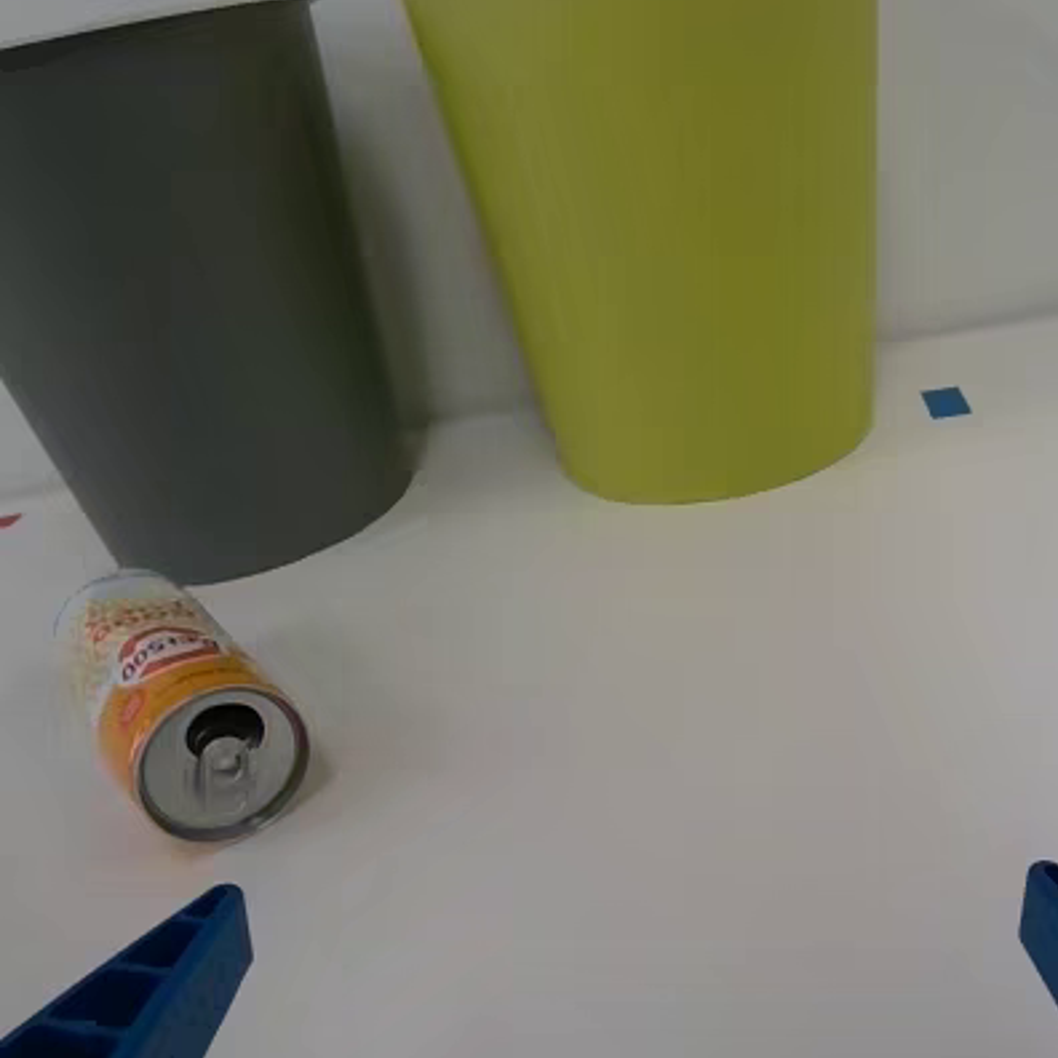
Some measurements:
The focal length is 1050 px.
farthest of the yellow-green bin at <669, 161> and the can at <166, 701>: yellow-green bin
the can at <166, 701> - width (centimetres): 5.1
